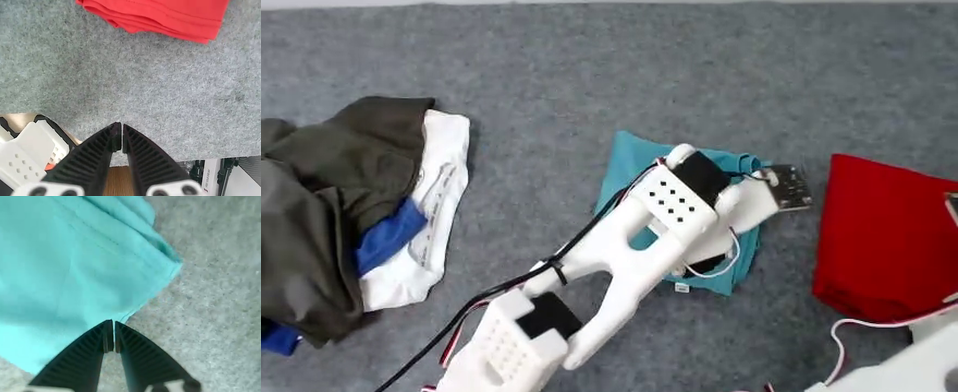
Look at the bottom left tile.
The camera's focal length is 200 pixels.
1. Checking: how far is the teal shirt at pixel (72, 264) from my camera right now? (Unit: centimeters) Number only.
14.7
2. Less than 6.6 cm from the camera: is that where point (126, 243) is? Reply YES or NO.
NO
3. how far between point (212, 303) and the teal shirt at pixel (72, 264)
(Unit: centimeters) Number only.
11.8
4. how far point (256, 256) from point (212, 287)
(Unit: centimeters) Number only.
3.8
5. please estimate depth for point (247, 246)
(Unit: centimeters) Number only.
15.3
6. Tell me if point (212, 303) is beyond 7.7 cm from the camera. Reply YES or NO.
YES
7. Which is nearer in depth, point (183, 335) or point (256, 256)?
point (256, 256)
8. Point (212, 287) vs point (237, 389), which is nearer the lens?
point (212, 287)
